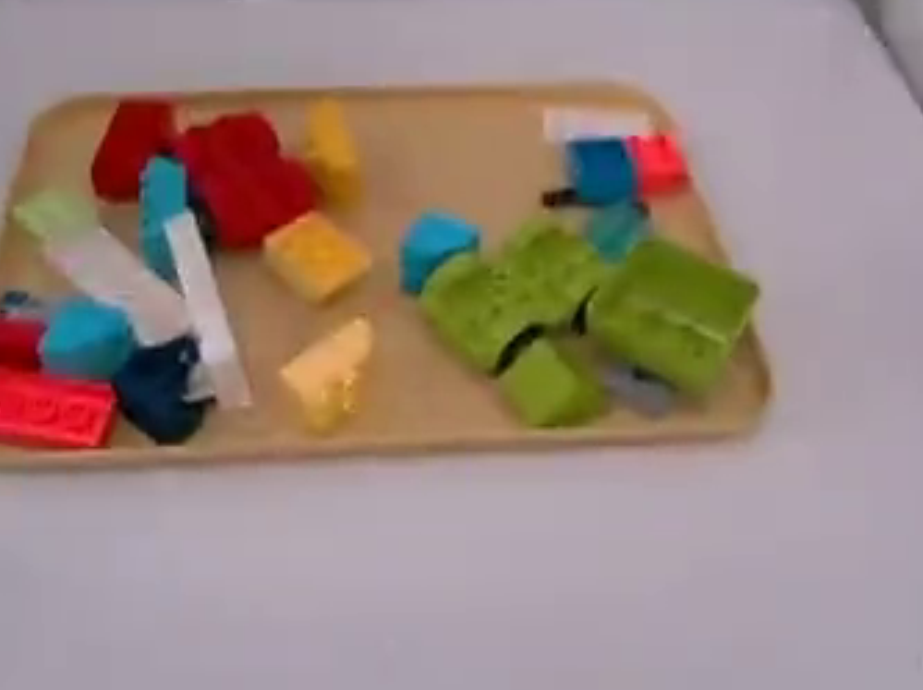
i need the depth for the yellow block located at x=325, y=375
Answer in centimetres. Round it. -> 48 centimetres.
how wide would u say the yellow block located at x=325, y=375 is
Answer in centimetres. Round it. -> 4 centimetres.
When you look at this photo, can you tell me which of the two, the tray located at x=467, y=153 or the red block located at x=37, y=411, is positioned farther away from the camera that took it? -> The tray.
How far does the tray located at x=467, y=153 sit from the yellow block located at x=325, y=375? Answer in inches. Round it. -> 8 inches.
